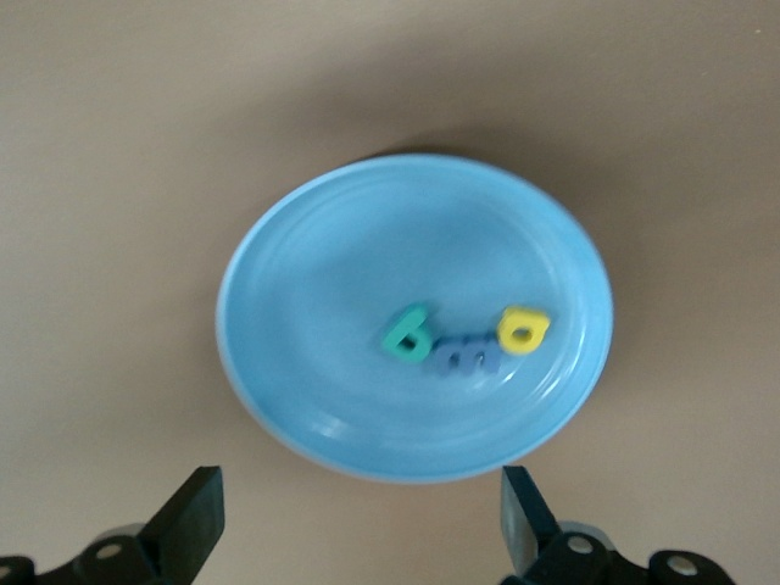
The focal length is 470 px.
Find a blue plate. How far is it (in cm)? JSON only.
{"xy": [385, 234], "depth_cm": 23.1}
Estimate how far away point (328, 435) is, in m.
0.282
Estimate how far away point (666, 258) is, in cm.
24.1
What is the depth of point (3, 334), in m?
0.270
